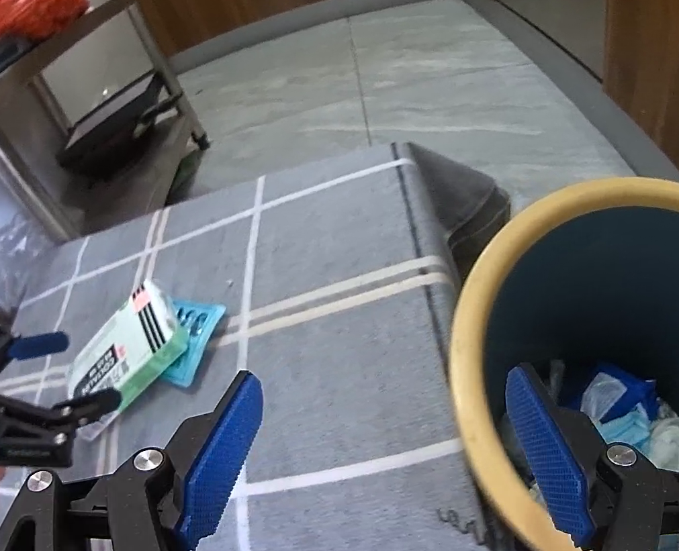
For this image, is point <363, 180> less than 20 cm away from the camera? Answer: No
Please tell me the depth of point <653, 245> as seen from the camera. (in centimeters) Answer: Approximately 23.8 cm
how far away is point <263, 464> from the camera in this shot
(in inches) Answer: Approximately 8.9 in
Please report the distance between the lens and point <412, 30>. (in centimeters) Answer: Approximately 114.7 cm
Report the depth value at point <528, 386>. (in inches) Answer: Approximately 3.8 in
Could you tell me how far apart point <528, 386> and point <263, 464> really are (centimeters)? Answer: Approximately 18.1 cm
